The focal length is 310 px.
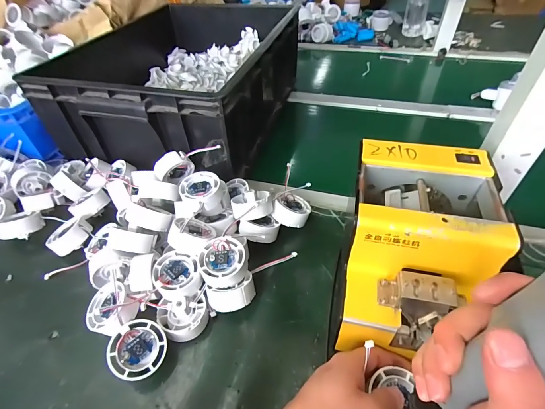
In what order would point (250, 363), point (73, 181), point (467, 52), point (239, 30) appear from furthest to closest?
point (467, 52) → point (239, 30) → point (73, 181) → point (250, 363)

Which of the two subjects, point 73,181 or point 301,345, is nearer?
point 301,345

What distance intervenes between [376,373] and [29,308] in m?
0.409

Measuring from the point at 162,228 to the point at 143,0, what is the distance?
0.632m

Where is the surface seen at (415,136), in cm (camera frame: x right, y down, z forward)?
(49.1, -23.2, 105.7)

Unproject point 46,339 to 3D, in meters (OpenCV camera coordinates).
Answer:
(-0.255, 0.151, 0.345)

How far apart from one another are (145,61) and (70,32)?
0.492 ft

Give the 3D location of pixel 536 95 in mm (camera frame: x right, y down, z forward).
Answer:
(244, -101, 287)

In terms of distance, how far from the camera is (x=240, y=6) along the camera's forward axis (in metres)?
0.718

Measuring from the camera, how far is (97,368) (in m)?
0.327

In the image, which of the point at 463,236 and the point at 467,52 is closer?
the point at 463,236

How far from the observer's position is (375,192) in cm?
33.5

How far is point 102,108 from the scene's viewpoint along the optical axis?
0.441 metres

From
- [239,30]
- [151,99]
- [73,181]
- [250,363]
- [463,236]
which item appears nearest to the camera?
[463,236]

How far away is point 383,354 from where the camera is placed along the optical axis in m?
0.279

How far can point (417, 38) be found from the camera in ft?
3.286

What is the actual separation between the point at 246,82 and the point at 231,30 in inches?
15.75

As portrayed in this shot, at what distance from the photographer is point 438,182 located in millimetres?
310

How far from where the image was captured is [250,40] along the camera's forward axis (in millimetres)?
714

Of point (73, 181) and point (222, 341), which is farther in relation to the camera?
point (73, 181)

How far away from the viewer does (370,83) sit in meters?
1.133

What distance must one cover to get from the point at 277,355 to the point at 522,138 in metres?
0.334

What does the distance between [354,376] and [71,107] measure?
20.12 inches
